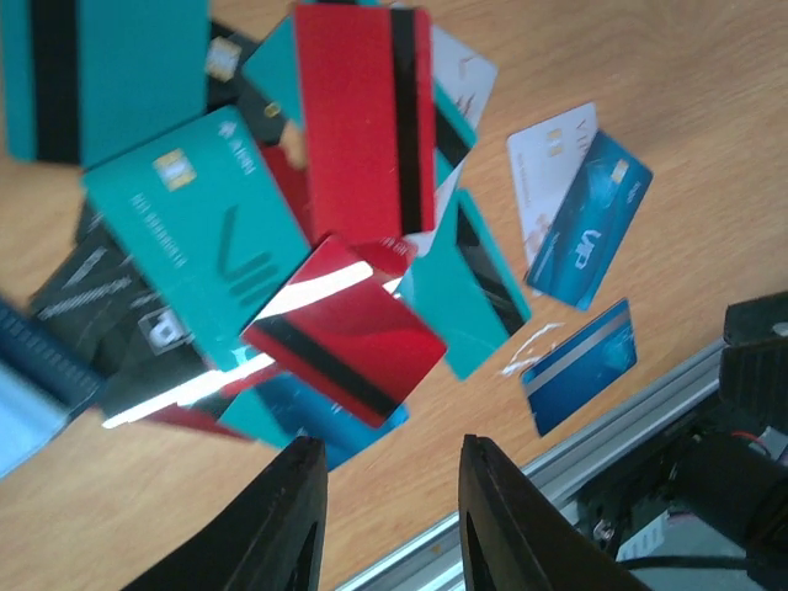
- vertical error from the gripper's centerline to the blue card seen at [611, 184], wrist view: 0.013 m up
- the teal card seen at [461, 286] horizontal offset from tool tip: 0.031 m right
- end effector to the teal card seen at [461, 286] axial: 0.137 m
